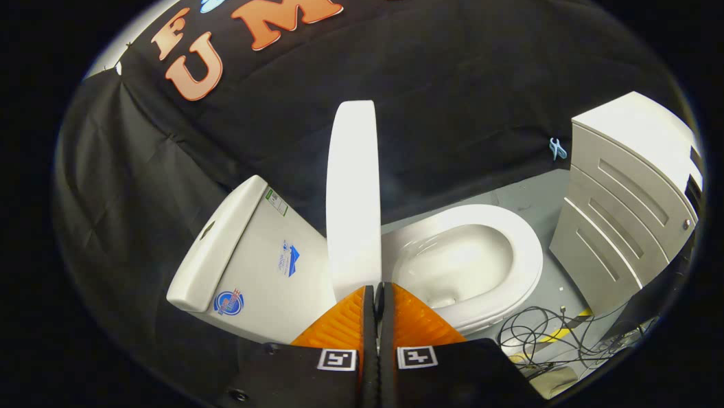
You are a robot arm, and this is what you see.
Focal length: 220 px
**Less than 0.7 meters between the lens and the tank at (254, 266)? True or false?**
true

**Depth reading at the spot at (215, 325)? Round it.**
0.23 meters

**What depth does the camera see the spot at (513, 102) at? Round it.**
0.72 meters

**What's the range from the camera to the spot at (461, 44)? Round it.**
0.58 meters

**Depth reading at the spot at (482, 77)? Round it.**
0.67 meters

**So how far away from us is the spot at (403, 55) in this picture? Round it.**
0.64 meters

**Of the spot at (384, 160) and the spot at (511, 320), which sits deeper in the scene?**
the spot at (384, 160)

